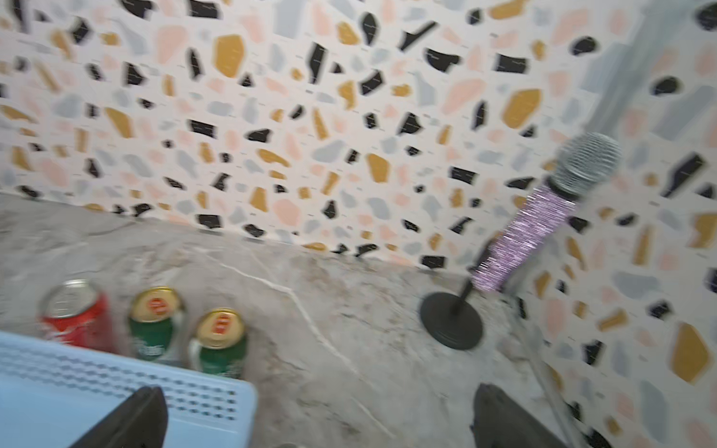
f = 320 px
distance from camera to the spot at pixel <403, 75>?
about 53.5 centimeters
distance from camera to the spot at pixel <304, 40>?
about 50.2 centimeters
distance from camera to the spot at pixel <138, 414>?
about 7.8 centimeters
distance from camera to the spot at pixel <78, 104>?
about 53.2 centimeters
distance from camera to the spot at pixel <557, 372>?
about 61.3 centimeters
